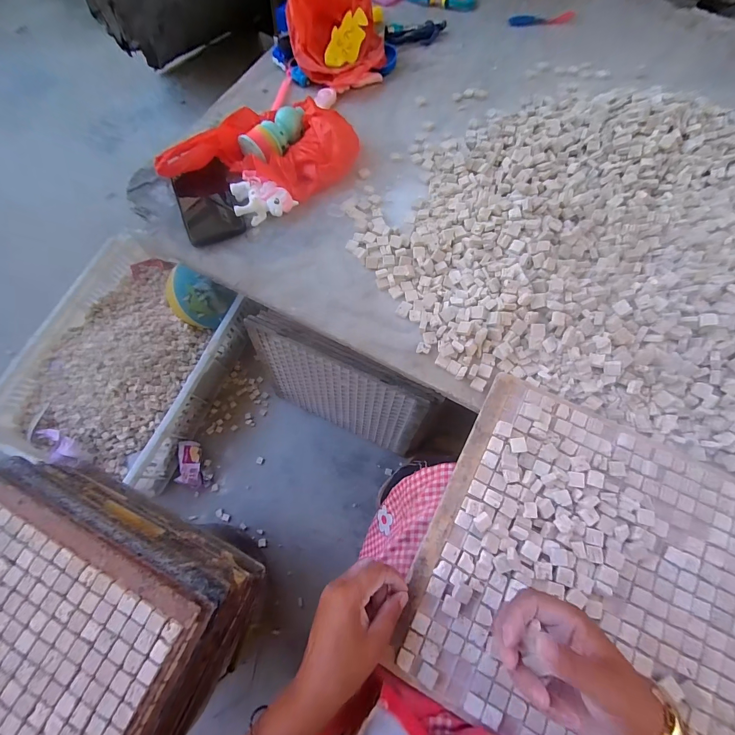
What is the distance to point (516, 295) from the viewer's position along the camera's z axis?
41.2 cm

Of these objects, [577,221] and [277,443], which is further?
[277,443]

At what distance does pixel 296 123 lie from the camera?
21.09 inches

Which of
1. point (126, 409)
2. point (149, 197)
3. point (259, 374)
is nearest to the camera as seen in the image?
point (149, 197)

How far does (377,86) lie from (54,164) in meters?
1.42

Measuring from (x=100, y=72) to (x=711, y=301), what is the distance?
205.2 centimetres

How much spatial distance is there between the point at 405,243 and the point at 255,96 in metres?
0.43

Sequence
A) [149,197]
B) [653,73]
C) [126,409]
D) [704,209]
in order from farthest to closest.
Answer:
[126,409] → [653,73] → [149,197] → [704,209]

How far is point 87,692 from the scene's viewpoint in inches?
12.48

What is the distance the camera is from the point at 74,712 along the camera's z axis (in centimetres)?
31.2

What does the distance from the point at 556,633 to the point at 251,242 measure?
1.784ft

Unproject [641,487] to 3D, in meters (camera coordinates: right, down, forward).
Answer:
(0.284, 0.124, 0.358)

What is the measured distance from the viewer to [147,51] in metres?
1.21

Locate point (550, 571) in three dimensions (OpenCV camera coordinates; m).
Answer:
(0.177, 0.197, 0.335)

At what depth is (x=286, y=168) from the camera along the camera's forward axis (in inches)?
19.89

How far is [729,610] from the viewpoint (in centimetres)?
32.3

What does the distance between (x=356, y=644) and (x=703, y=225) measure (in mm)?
607

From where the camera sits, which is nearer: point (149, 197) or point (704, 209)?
point (704, 209)

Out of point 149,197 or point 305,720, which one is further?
point 149,197

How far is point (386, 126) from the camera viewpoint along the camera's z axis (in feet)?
1.90

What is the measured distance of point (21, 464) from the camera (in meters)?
0.43

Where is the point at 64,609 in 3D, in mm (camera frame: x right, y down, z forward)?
(-298, 237, 340)

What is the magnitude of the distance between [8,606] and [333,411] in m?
0.56
